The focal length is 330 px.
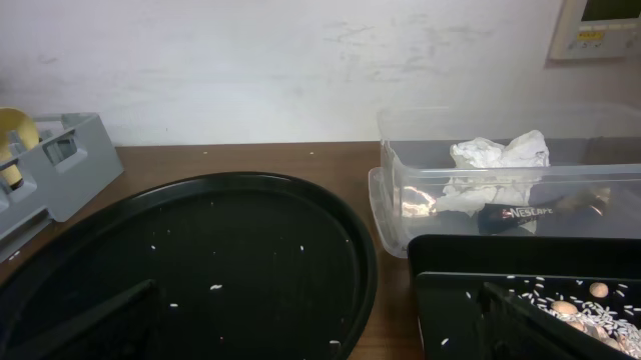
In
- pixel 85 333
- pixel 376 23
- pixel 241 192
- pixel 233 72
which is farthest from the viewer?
pixel 233 72

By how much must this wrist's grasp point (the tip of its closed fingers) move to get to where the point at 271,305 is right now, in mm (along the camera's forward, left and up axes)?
(197, 41, -79)

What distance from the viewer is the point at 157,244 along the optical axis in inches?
14.84

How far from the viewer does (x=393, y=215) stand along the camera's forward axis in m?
0.34

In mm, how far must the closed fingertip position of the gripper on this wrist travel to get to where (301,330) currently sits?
196

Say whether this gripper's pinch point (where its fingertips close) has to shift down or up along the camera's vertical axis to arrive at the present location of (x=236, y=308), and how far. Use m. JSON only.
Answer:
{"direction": "down", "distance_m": 0.082}

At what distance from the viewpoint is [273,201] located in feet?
1.44

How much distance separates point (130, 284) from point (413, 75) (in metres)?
0.51

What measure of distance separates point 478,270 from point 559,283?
70mm

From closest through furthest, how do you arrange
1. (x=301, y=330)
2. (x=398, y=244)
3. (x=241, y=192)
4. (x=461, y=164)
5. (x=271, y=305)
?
(x=301, y=330), (x=271, y=305), (x=398, y=244), (x=461, y=164), (x=241, y=192)

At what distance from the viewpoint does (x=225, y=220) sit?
1.344 feet

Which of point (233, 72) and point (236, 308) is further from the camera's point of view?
point (233, 72)

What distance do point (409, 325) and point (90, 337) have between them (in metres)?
0.26

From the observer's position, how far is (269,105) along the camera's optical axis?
1.962 feet

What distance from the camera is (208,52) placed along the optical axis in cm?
55.9

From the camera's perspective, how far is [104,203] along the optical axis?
1.542 feet

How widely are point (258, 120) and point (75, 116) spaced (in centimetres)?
29.3

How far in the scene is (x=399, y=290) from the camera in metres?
0.30

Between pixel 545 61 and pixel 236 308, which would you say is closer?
pixel 236 308

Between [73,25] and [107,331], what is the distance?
2.224 ft

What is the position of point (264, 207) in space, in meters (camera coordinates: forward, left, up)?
(0.429, 0.069, -0.037)

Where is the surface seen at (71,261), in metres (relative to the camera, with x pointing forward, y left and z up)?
(0.361, 0.276, -0.093)

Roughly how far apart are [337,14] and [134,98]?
0.40 metres

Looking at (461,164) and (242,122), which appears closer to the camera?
(461,164)

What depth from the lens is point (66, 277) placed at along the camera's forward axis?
0.34m

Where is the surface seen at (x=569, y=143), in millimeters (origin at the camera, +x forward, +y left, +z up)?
(472, -369, 52)

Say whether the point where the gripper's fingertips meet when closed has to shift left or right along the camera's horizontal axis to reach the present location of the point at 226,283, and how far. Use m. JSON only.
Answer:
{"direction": "left", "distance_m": 0.089}
